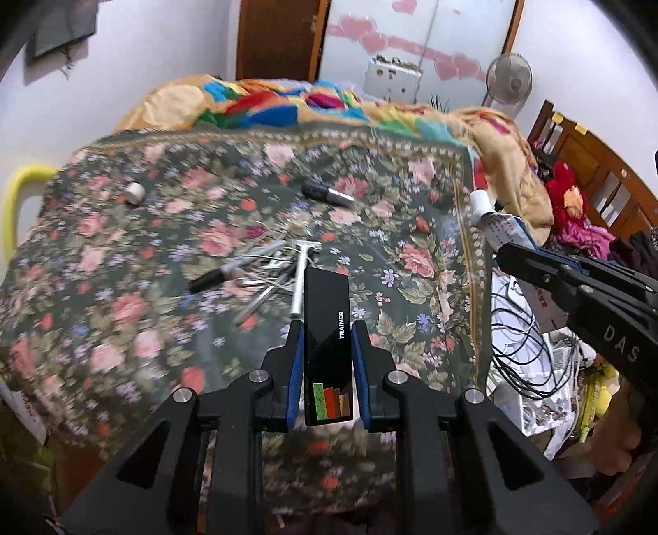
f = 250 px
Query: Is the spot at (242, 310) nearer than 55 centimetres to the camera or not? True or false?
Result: True.
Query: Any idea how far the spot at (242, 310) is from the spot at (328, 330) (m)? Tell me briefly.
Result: The spot at (242, 310) and the spot at (328, 330) sit about 0.172 metres from each other.
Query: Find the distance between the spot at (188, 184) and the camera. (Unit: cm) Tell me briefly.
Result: The range from the camera to the spot at (188, 184) is 38.0 centimetres.
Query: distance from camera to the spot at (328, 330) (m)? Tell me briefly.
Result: In camera coordinates, the spot at (328, 330) has a depth of 0.112 metres.
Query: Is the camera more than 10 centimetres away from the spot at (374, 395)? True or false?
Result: False.
